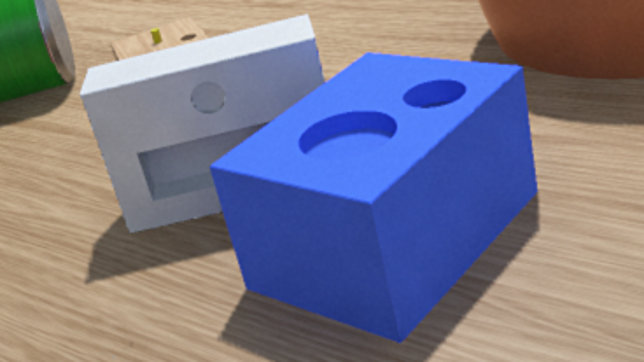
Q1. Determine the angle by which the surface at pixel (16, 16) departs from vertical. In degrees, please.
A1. 37

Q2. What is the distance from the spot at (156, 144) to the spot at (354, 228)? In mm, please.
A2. 126

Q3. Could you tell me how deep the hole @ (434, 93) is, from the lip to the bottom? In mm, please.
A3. 9

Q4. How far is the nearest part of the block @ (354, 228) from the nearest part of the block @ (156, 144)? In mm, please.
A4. 8

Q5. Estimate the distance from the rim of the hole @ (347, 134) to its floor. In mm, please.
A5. 8

